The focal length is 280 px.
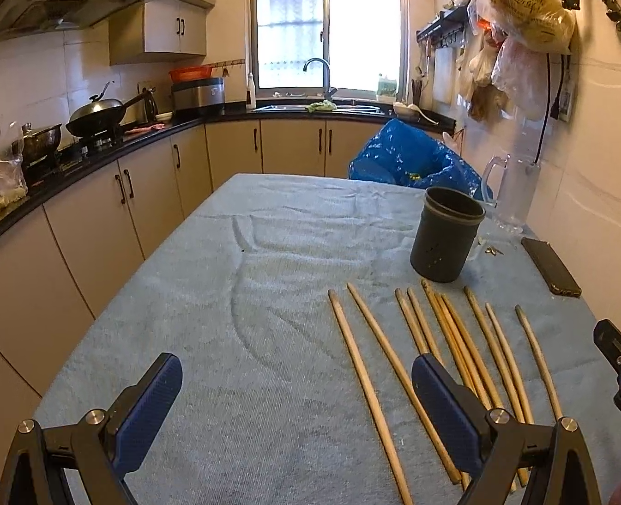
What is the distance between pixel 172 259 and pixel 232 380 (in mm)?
212

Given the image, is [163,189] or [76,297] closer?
[76,297]

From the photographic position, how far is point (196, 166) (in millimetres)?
1509

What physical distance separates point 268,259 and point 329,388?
0.639 ft

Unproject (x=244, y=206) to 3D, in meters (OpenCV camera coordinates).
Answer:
(-0.119, -0.085, 0.502)

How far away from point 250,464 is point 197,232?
347mm

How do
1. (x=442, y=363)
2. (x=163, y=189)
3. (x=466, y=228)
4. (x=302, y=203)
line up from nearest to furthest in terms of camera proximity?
(x=442, y=363), (x=466, y=228), (x=302, y=203), (x=163, y=189)

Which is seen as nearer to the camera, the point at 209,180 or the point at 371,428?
the point at 371,428

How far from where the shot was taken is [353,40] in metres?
1.64

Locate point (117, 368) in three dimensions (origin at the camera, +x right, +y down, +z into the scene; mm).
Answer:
(-184, 107, 208)

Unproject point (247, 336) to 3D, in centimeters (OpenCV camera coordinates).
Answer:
(-6.0, 8.0, 25.8)

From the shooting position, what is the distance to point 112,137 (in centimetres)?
102.9

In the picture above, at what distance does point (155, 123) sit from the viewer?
4.520 feet

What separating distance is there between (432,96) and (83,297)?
2188 mm

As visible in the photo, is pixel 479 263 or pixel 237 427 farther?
pixel 479 263

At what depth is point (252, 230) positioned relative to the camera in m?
0.43

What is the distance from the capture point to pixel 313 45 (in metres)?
1.72

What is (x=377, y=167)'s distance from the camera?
832 millimetres

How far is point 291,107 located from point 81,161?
1.21m

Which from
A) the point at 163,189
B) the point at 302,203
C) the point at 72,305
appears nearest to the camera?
the point at 302,203

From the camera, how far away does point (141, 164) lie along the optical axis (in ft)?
3.40

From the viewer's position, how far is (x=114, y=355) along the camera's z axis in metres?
0.22

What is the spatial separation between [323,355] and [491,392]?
0.17m
